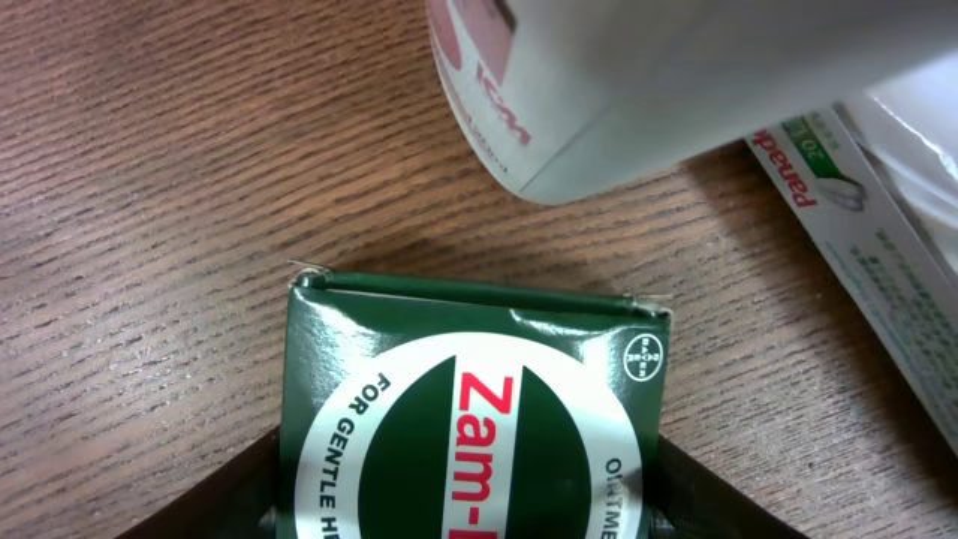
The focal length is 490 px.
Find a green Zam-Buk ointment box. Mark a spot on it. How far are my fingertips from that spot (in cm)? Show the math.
Where the fingertips would meet: at (473, 446), depth ≈ 9.5 cm
Green Zam-Buk ointment box: at (473, 390), depth ≈ 7.4 cm
Ahead = object depth - fingertip depth = 7.4 - 9.5 = -2.1 cm
Right of the fingertips ≈ 0.0 cm
Down from the fingertips ≈ -1.6 cm
Total distance = √(ahead² + right² + down²) = √((-2.1)² + 0.0² + (-1.6)²) = 2.6 cm
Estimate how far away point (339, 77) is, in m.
0.101
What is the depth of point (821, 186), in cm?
9.1
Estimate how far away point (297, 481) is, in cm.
7.4
